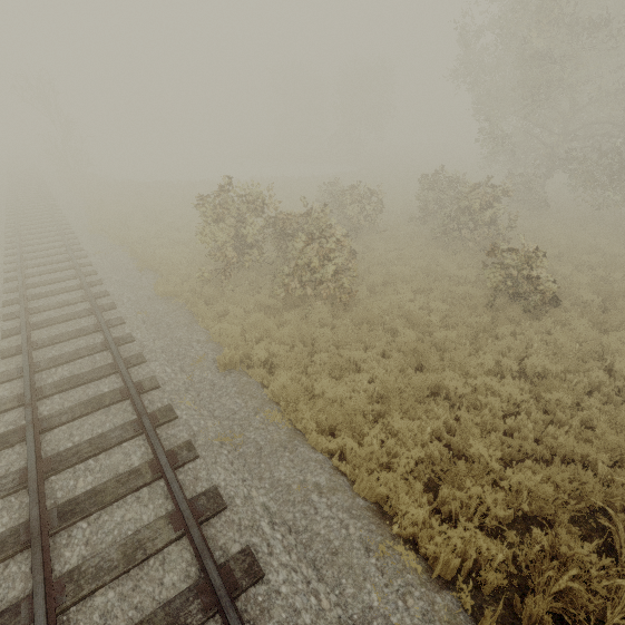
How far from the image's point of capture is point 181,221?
19.5 m

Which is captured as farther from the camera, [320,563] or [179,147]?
[179,147]

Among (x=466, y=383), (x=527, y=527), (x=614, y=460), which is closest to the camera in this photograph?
(x=527, y=527)

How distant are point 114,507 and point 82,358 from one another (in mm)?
4211

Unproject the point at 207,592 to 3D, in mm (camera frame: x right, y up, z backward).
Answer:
(-1148, -3089, -4106)

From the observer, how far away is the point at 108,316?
977cm

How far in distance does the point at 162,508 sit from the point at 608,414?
7.76m

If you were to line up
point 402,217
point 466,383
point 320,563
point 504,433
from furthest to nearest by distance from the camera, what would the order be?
point 402,217, point 466,383, point 504,433, point 320,563

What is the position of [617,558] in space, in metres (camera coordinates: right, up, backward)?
(4.24, -3.40, -4.87)

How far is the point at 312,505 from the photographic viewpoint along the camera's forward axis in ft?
16.9

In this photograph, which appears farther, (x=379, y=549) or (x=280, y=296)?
(x=280, y=296)

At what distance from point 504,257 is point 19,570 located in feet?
40.0

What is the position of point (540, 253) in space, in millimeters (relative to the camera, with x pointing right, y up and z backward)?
(6472, 1683, -9752)

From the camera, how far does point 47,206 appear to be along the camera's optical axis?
21.4 m

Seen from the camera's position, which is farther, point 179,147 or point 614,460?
point 179,147

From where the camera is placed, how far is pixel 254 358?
27.8 ft

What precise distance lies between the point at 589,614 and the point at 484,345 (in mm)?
5134

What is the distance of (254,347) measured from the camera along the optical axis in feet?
29.2

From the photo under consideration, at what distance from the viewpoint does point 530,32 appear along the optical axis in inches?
539

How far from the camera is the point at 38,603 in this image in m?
3.95
